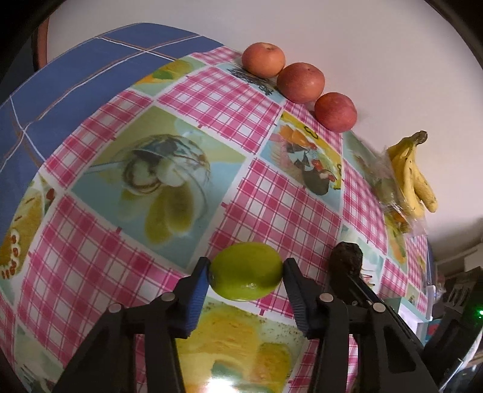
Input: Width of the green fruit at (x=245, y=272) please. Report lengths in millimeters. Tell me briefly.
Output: From the image, the width of the green fruit at (x=245, y=272) is estimated at 43 millimeters.
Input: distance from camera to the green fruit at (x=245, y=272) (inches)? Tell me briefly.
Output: In this image, the depth of the green fruit at (x=245, y=272) is roughly 3.9 inches.
